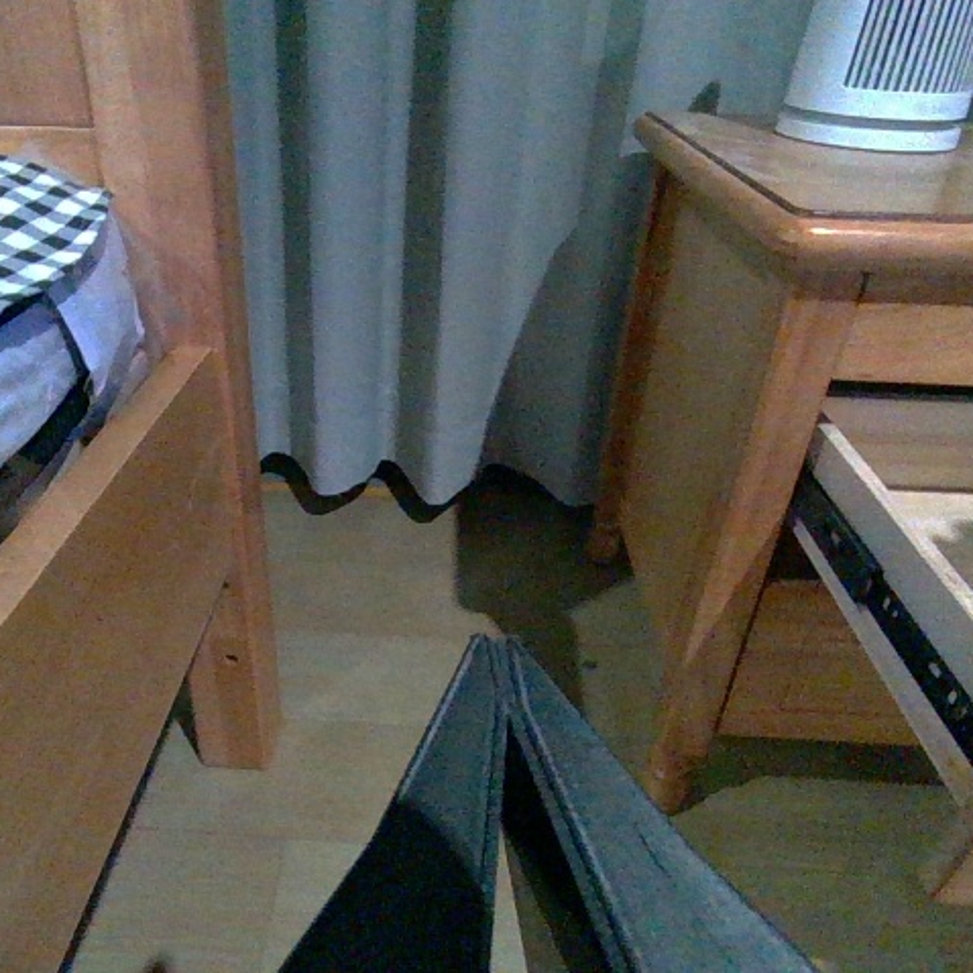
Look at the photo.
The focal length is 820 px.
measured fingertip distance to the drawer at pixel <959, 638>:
12.1 in
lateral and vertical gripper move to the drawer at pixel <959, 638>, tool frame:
right by 8.3 in, then down by 5.6 in
